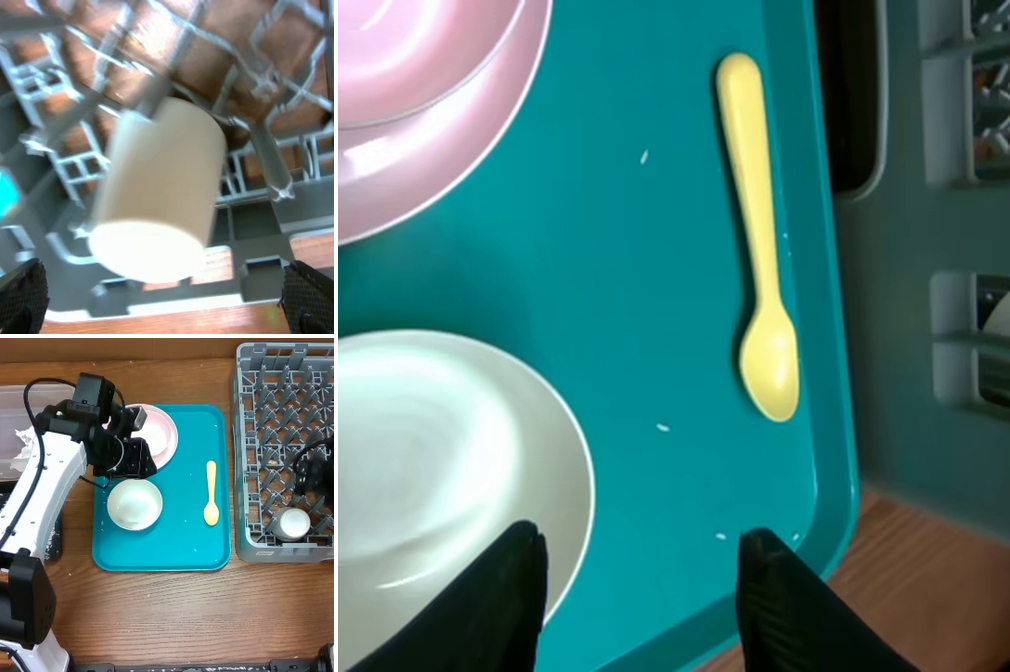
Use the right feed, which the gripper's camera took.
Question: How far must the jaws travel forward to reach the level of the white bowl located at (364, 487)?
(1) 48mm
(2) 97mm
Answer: (2)

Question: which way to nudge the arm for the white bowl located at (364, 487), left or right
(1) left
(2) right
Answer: (1)

